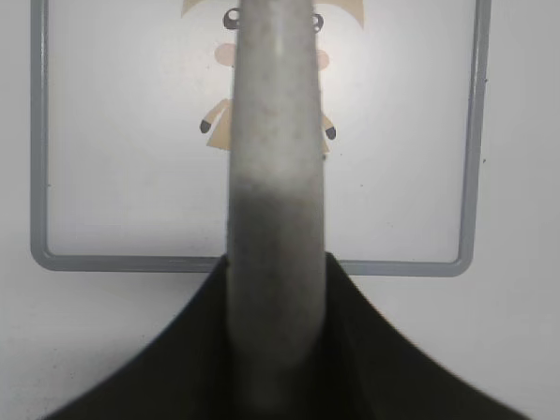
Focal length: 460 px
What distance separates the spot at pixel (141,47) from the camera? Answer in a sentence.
The scene depth at the spot at pixel (141,47) is 22.2 centimeters.

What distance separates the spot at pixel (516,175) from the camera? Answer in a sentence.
The scene depth at the spot at pixel (516,175) is 24.2 centimeters.

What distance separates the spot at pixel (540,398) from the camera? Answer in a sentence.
The scene depth at the spot at pixel (540,398) is 25.8 centimeters.

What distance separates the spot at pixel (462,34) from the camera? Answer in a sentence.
The scene depth at the spot at pixel (462,34) is 22.8 centimeters.

